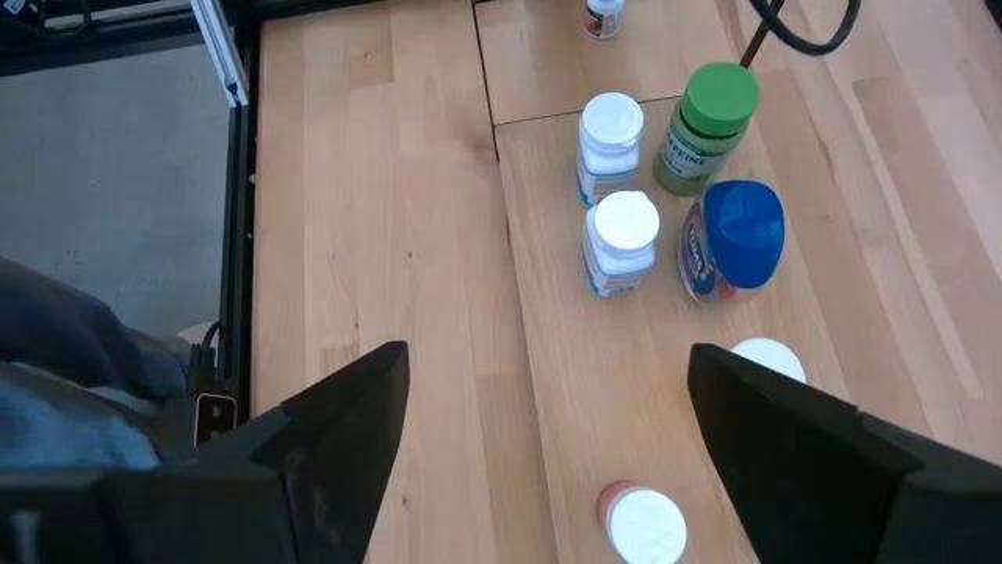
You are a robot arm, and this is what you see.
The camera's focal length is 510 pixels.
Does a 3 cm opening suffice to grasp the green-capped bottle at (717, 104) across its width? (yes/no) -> No
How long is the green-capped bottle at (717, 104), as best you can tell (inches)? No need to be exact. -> 4
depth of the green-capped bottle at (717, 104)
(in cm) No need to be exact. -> 31
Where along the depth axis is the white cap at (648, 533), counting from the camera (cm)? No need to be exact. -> 26
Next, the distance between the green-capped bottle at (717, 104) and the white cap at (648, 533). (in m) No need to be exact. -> 0.25
